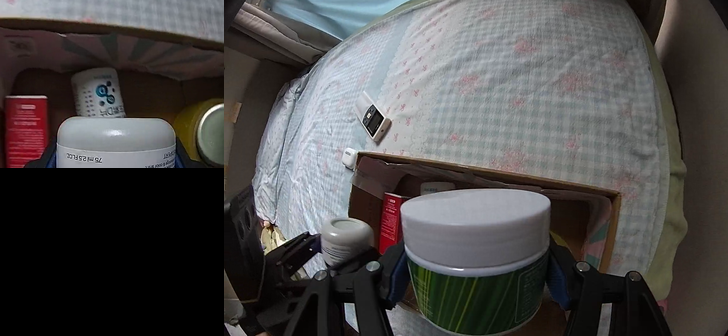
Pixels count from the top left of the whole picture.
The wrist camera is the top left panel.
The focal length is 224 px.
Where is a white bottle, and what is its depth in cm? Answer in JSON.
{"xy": [97, 93], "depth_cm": 22.2}
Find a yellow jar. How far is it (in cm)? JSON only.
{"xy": [217, 135], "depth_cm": 20.4}
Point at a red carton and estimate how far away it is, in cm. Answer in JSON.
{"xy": [26, 131], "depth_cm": 19.8}
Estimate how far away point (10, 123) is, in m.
0.195
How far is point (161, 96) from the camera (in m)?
0.276
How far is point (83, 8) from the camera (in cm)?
29.3
